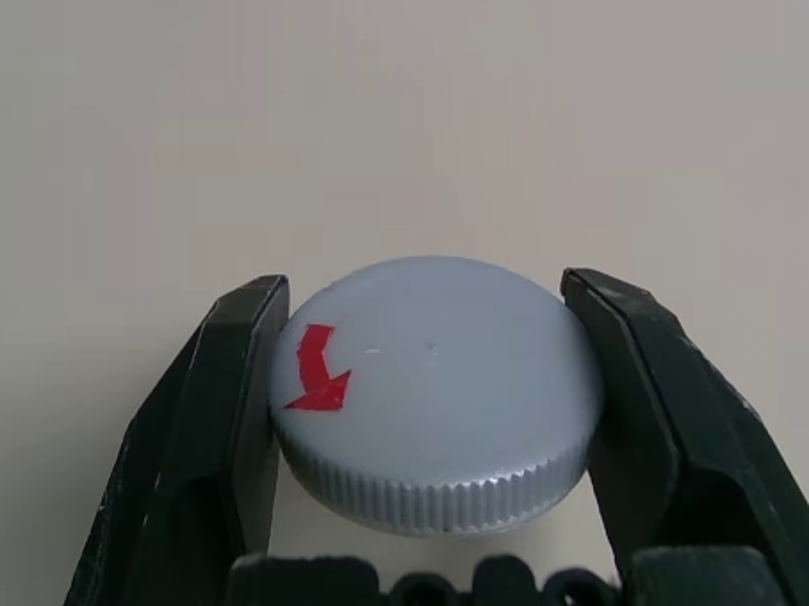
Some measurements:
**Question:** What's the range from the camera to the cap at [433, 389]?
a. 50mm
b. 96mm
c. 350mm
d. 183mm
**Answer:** b

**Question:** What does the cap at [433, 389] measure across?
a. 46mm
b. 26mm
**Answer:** a

